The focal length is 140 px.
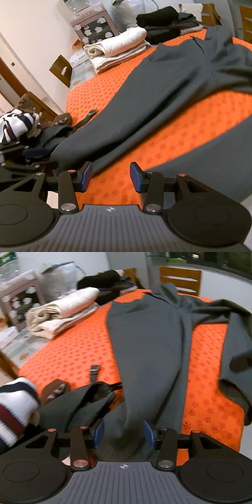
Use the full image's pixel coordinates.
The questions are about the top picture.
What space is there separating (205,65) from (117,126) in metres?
0.270

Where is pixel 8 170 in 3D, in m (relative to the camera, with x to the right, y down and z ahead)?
(-0.176, 0.066, 0.158)

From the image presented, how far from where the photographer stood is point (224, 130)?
0.695 ft

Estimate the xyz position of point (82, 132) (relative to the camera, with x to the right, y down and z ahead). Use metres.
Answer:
(-0.091, 0.014, 0.294)

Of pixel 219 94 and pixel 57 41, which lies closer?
pixel 219 94

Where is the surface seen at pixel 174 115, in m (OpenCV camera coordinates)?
(0.098, -0.022, 0.281)

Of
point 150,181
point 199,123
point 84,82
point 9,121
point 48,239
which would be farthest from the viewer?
point 84,82

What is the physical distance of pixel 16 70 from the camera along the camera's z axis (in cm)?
247.6

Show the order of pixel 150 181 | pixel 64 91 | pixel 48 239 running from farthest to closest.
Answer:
pixel 64 91 → pixel 150 181 → pixel 48 239

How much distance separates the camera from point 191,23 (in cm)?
55.3

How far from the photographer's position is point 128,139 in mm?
267

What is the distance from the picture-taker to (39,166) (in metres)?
0.202

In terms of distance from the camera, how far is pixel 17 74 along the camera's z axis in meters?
2.546

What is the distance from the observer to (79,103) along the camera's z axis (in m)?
0.486

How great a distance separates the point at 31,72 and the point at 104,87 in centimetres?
108.0

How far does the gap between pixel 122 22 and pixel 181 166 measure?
1.175 meters

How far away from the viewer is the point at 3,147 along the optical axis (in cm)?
19.8

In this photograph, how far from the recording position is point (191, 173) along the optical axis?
184mm

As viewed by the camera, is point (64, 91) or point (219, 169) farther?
point (64, 91)

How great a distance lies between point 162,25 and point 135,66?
31.4 centimetres

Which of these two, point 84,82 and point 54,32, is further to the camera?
point 54,32

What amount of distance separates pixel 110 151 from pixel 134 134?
0.056m

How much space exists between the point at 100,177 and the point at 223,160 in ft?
0.697
